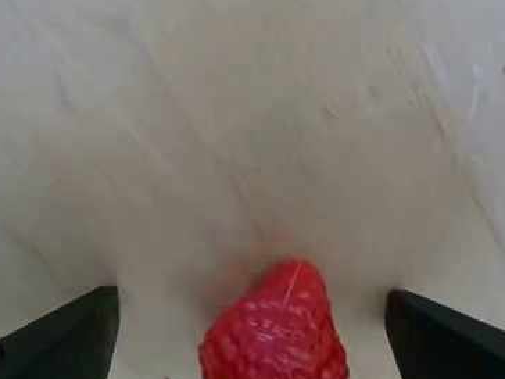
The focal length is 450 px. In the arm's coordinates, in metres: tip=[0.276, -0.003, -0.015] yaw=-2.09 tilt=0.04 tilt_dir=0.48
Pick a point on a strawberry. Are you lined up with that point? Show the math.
Strawberry: pixel (274, 343)
Spot straight below the gripper: (250, 308)
Error right in the image ~ 0.003 m
Error up in the image ~ 0.002 m
Image right, in the arm's axes = (cos(yaw), sin(yaw)) = (cos(-2.09), sin(-2.09)) = (-0.496, -0.868)
Image up, in the arm's axes = (-sin(yaw), cos(yaw)) = (0.868, -0.496)
Move = error right * image right + error up * image up = 0.003 * (-0.496, -0.868) + 0.002 * (0.868, -0.496) = (0.000, -0.004) m
Target = tip + move = (0.276, -0.003) + (0.000, -0.004) = (0.276, -0.007) m
Length of the move = sqrt(0.000**2 + (-0.004)**2) = 0.004 m
Lined up (within 0.02 m)? 0.004 < 0.02, so yes
